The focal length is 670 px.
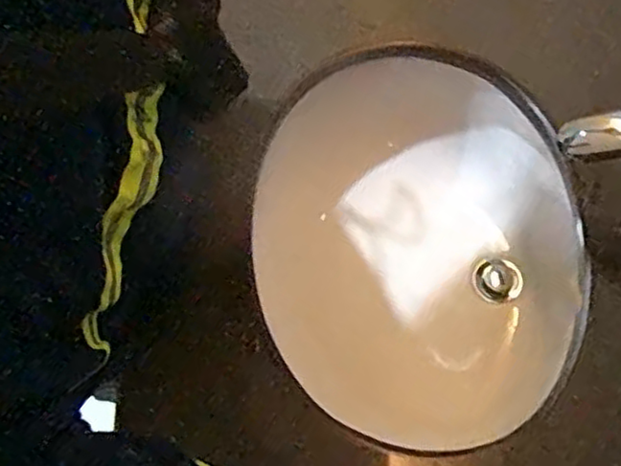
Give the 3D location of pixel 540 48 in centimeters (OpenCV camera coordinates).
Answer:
(26.3, -21.1, 75.9)

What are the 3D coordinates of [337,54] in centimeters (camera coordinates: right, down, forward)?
(3.1, -20.5, 76.0)

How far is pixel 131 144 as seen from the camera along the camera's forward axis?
15.37 inches

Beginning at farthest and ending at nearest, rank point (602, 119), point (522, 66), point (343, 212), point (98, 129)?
point (343, 212), point (522, 66), point (602, 119), point (98, 129)

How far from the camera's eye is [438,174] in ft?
2.940

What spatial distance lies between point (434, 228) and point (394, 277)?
8.7 cm

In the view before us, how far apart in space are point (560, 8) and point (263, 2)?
35.2 cm

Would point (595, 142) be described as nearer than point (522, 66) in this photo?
Yes

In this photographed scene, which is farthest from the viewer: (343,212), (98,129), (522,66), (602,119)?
(343,212)

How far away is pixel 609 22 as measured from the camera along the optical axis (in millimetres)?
768

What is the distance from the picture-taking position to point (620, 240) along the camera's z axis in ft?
2.277

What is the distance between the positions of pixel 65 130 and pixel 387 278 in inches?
21.71

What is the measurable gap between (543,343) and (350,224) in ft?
0.902

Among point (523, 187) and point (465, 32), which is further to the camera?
point (523, 187)

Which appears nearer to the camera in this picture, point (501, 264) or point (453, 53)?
point (453, 53)

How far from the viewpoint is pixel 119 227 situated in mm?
410

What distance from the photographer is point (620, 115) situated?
529 millimetres

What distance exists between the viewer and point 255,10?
0.778m

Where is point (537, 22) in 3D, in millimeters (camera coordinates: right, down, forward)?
(266, -248, 782)

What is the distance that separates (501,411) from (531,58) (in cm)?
40.0

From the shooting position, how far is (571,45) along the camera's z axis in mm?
757

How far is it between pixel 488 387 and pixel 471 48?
1.291 feet

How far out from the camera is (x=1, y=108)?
36.2 centimetres
